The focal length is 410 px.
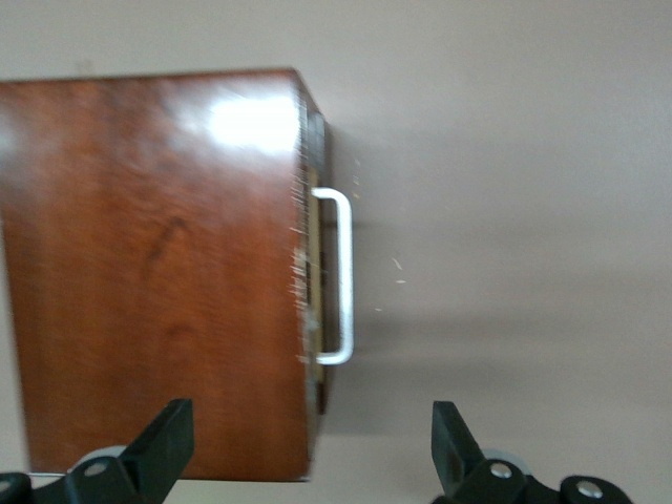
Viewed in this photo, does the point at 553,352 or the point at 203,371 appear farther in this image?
the point at 553,352

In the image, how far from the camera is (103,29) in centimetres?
52.0

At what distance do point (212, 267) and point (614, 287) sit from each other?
0.490 meters

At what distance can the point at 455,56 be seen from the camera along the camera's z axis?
1.620 ft

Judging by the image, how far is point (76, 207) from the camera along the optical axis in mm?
334

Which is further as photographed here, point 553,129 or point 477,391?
point 477,391

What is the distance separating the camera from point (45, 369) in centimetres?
35.5

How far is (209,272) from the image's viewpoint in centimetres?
33.2

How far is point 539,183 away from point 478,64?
0.164m

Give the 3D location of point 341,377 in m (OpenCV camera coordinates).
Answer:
(0.003, 0.165, 0.554)

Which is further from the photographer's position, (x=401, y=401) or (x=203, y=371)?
(x=401, y=401)

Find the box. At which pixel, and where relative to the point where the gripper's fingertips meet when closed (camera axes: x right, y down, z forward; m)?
(156, 261), offset (-0.140, -0.058, 0.170)

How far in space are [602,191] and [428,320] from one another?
26.8 cm

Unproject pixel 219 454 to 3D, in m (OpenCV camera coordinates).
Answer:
(-0.104, 0.172, 0.353)

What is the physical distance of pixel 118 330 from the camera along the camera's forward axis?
34.5 cm

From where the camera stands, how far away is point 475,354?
0.538 metres

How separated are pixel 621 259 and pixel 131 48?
0.681 m

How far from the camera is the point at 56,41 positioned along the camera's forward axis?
0.527 metres
